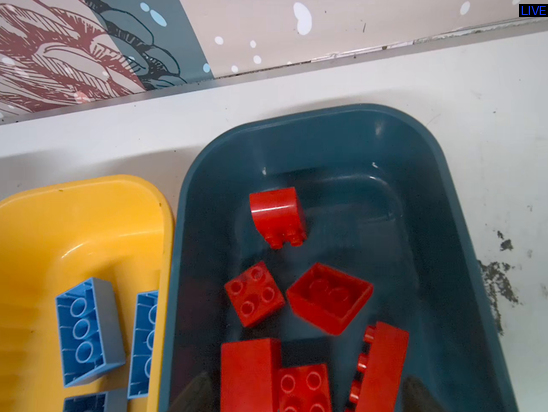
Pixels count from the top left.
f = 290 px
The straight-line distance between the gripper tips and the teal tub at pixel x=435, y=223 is 12 centimeters.
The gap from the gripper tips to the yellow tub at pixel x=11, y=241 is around 26 centimeters.
